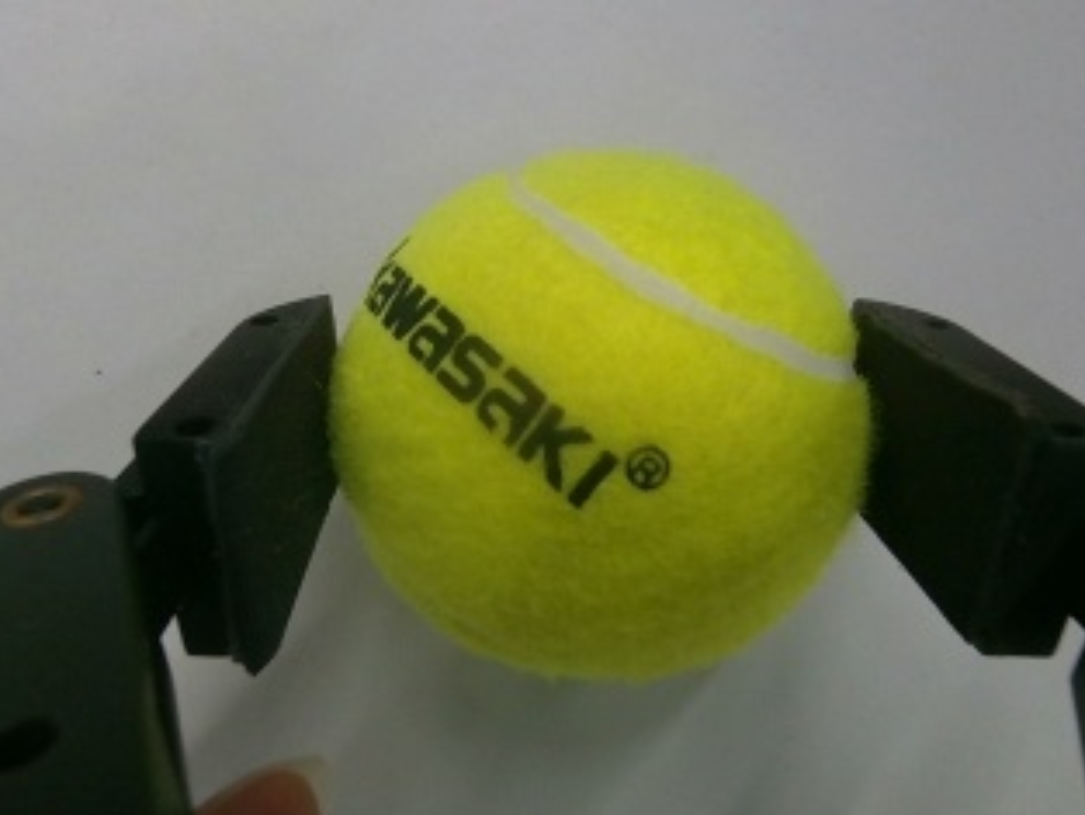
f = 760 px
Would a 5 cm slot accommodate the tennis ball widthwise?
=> No.
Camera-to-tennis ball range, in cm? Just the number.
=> 8.0
